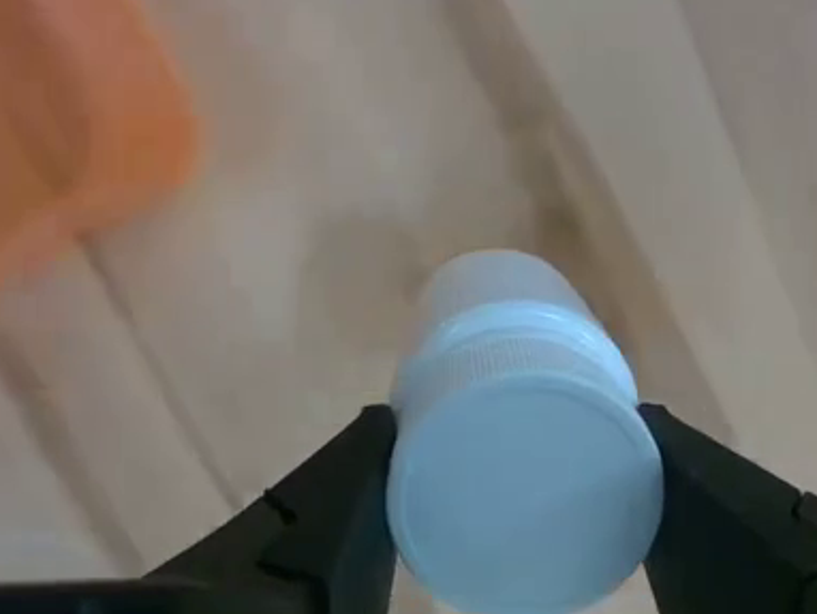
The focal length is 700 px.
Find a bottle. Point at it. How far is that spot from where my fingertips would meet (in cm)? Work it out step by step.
Where the fingertips would meet: pixel (528, 447), depth ≈ 10.9 cm
Bottle: pixel (520, 458), depth ≈ 8.7 cm
Forward = object depth - fingertip depth = 8.7 - 10.9 = -2.2 cm
Right of the fingertips ≈ -0.3 cm
Down from the fingertips ≈ -0.2 cm
Distance = √(forward² + right² + down²) = √((-2.2)² + (-0.3)² + (-0.2)²) = 2.2 cm
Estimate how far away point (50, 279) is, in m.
0.20
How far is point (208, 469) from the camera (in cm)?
21.0
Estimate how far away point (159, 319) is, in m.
0.20
